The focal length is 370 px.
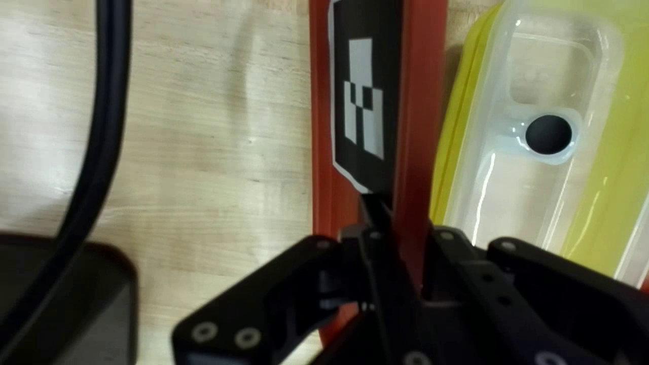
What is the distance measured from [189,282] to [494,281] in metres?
0.23

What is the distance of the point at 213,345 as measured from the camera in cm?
8.0

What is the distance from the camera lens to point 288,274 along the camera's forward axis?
104 millimetres

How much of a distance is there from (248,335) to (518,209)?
0.781 feet

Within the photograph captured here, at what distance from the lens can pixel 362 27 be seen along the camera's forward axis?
0.14 meters

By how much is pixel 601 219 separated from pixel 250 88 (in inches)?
9.86

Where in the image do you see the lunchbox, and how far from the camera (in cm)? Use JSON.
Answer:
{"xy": [469, 116], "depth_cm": 21.6}

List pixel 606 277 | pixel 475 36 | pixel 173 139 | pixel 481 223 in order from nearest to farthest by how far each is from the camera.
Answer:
pixel 606 277
pixel 475 36
pixel 173 139
pixel 481 223

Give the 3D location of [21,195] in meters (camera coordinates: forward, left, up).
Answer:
(0.252, 0.206, -0.009)

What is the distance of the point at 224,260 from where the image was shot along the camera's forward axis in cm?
27.2

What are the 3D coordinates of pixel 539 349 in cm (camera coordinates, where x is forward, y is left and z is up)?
(7.2, -4.1, -3.2)

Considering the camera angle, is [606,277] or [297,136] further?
[297,136]

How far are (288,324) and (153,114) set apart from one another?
19.0cm

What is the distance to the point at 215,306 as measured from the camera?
0.301 feet

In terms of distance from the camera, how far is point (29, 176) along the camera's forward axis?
0.25m

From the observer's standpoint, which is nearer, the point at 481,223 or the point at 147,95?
the point at 147,95

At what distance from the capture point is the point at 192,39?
8.97 inches

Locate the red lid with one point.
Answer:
(325, 173)

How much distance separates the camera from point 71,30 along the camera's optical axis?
0.733 ft
